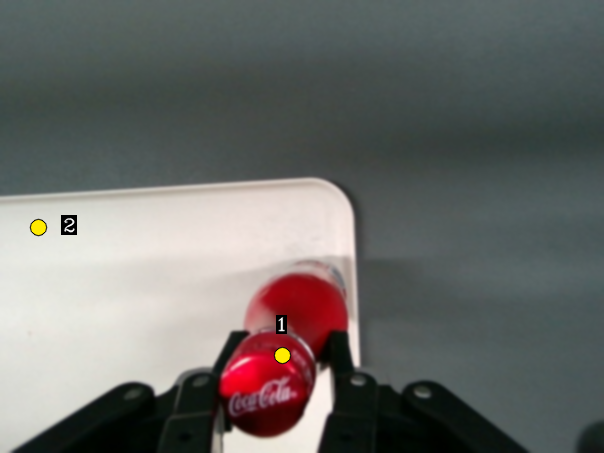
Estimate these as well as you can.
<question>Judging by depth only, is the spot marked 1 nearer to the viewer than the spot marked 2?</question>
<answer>Yes</answer>
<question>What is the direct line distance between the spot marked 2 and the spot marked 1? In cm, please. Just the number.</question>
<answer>32.3</answer>
